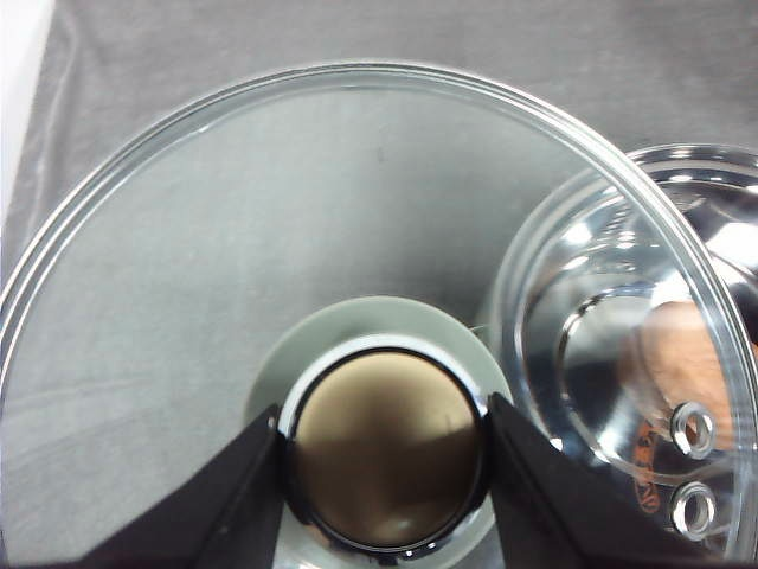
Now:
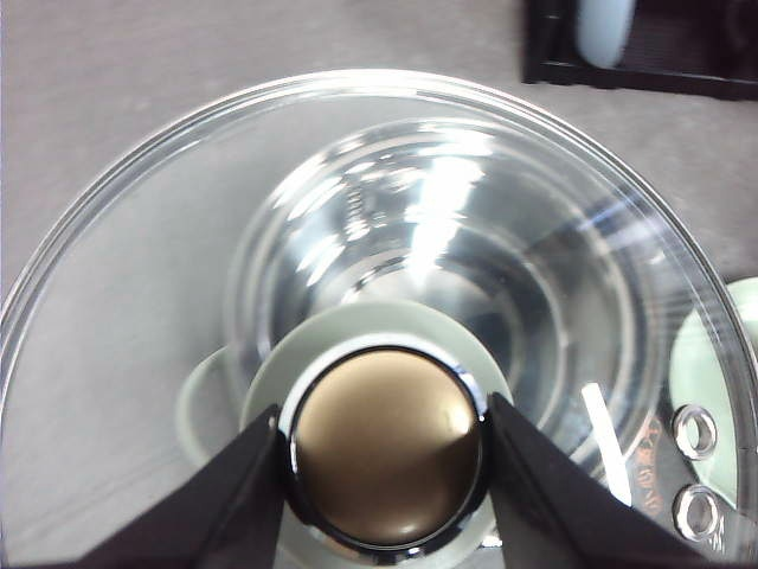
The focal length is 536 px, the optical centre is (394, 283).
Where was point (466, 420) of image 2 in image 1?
moved
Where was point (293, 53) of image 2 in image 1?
[558, 54]
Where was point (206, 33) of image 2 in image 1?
[478, 21]
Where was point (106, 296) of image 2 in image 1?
[338, 247]
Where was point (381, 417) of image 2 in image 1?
moved
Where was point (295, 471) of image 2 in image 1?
moved
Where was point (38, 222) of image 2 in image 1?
[295, 167]
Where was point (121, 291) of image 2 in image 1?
[352, 246]
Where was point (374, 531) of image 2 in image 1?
moved
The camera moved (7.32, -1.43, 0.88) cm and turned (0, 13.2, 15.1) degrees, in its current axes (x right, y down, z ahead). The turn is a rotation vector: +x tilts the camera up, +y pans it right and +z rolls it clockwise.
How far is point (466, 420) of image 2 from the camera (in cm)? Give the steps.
Match in image 1: it moved, so can't triangulate
Estimated depth ≈ 10.8 cm
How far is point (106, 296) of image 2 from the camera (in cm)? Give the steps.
Match in image 1: (338, 247)
Lens distortion: small
With the camera's turn undone = (338, 247) rotated by (0, -13.2, -15.1) degrees = (201, 279)
Shift in x = 201 - 106 = 95 px
Pixels from centre = 201 - 394 = -193 px
Depth = (focal length · move right - pixels from centre · move ahead) / shift = (536 · 7.32 - (-193) · 0.88) / 95 = (3923.52 - (-169.84)) / 95 = 4093.36 / 95 = 43.1 cm
